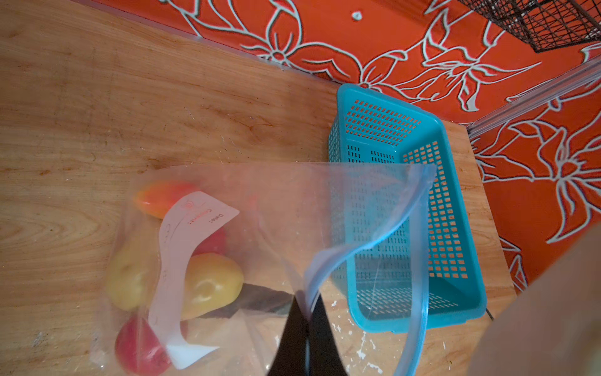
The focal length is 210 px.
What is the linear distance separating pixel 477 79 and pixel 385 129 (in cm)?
32.1

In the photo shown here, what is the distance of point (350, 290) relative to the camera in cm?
26.1

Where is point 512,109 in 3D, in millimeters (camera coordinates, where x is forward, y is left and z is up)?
(634, -625, 201)

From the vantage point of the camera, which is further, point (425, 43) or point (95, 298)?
point (425, 43)

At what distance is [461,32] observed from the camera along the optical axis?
43.4cm

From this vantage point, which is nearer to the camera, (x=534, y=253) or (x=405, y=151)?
(x=405, y=151)

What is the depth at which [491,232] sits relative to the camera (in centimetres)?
57.5

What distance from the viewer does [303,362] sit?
0.060m

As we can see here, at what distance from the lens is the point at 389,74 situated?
0.527 metres

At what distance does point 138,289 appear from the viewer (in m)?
0.224

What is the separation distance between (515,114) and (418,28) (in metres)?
0.466

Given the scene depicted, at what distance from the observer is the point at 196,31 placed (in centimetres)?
41.7

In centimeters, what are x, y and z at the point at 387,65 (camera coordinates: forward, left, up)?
(50.4, -19.7, 25.7)

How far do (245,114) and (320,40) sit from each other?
22.0 centimetres

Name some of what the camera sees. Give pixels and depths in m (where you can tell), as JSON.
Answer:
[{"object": "blue zipper", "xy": [419, 293]}, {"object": "worktop", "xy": [97, 113], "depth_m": 0.303}, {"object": "teal basket", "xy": [381, 124], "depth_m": 0.447}, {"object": "red apple", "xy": [140, 348]}, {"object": "zip-top bag", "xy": [276, 211]}, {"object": "dark eggplant", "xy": [260, 302]}]

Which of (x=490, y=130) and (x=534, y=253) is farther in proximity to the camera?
(x=490, y=130)

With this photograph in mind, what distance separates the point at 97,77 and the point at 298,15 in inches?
13.53

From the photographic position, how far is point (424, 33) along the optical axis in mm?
436
